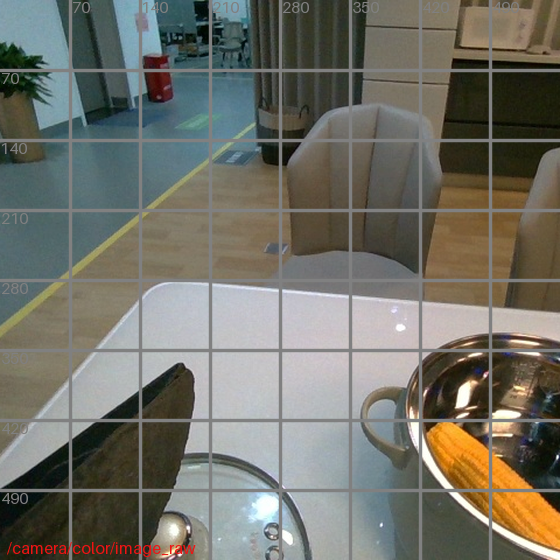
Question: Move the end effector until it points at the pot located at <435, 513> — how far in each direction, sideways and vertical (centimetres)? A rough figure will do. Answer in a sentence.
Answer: For a straight-on approach to the pot located at <435, 513>, shift the end effector 6 centimeters right and 25 centimeters down.

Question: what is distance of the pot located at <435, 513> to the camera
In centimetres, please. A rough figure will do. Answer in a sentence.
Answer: The distance from the camera to the pot located at <435, 513> is 34 centimeters.

